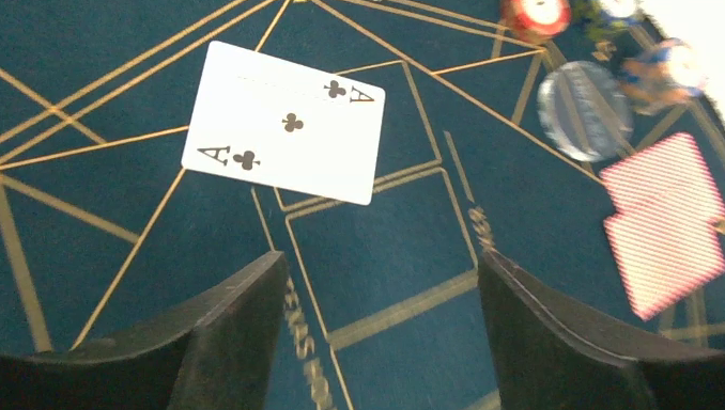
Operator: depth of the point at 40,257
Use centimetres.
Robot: Looks like 18.6 cm.
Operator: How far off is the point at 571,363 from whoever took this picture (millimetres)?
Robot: About 77 mm.
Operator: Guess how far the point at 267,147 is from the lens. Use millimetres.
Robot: Roughly 220 mm.
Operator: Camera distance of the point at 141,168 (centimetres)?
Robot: Approximately 20.2 cm.
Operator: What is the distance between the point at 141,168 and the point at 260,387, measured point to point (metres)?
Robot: Close to 0.121 m.
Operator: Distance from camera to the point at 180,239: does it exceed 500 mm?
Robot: No
